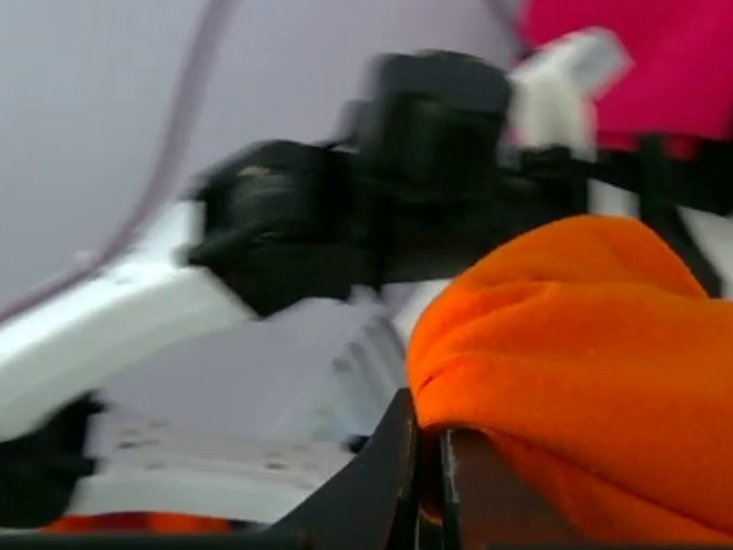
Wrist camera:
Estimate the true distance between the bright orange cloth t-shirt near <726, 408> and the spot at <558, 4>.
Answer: I get 64.6 cm.
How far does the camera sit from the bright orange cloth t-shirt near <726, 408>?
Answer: I'd estimate 12.3 cm.
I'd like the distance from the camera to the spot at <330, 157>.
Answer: That's 39.1 cm.
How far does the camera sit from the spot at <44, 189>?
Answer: Depth: 72.0 cm.
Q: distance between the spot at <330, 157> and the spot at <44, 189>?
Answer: roughly 43.0 cm
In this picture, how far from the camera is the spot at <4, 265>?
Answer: Approximately 74.6 cm.
